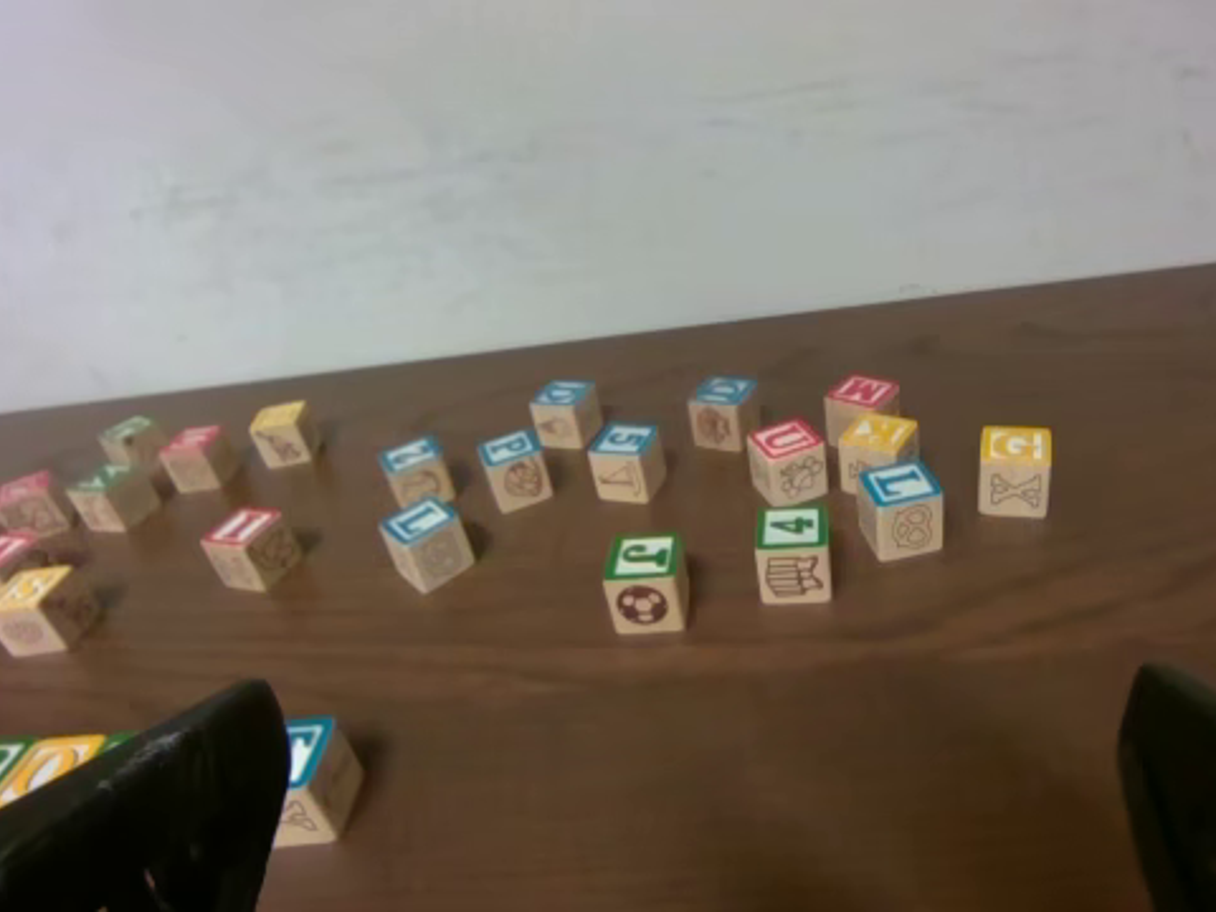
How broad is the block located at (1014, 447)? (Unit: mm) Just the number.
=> 29
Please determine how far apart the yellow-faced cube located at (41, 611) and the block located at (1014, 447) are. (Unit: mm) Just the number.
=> 461
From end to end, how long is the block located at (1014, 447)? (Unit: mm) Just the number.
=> 41
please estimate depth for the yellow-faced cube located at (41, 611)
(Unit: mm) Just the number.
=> 385
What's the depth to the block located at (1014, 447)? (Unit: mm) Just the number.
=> 372
